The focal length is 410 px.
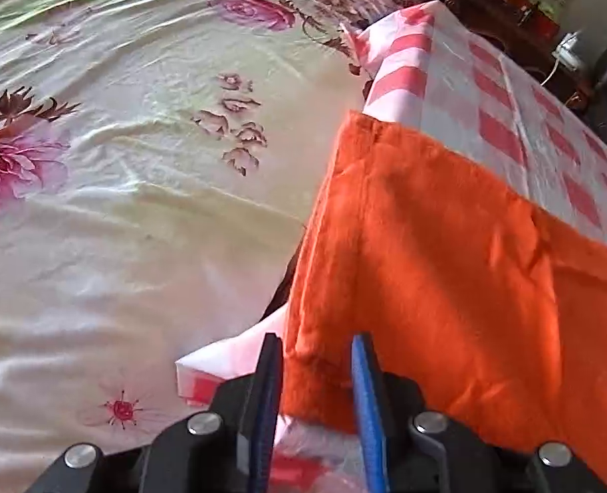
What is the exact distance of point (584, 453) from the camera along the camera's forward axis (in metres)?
0.161

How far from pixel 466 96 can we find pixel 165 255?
0.293m

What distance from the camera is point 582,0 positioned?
3.511 ft

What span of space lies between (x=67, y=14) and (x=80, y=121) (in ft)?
0.670

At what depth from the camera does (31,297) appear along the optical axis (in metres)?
0.221

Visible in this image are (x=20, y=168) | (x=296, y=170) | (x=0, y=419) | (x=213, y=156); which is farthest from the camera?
(x=296, y=170)

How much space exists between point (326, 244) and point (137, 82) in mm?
310

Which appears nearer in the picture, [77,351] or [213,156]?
[77,351]

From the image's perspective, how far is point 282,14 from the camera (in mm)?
569

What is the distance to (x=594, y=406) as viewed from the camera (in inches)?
7.20

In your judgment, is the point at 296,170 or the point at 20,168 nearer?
the point at 20,168

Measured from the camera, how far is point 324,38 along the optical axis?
1.890 ft

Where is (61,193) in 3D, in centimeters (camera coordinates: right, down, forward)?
(-18.5, -4.0, 27.1)

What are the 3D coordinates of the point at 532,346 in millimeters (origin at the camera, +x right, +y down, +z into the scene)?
(120, 53, 186)

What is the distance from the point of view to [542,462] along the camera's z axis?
59mm

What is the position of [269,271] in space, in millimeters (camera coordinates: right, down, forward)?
(-28, 20, 330)

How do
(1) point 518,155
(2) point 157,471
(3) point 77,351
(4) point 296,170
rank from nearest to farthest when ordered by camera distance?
(2) point 157,471 < (3) point 77,351 < (1) point 518,155 < (4) point 296,170

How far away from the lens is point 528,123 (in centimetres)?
37.6

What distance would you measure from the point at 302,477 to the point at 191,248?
0.199 meters

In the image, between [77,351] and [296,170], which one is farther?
[296,170]

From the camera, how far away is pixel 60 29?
0.362 meters

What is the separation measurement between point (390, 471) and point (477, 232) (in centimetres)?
17.7

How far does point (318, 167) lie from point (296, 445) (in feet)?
1.069
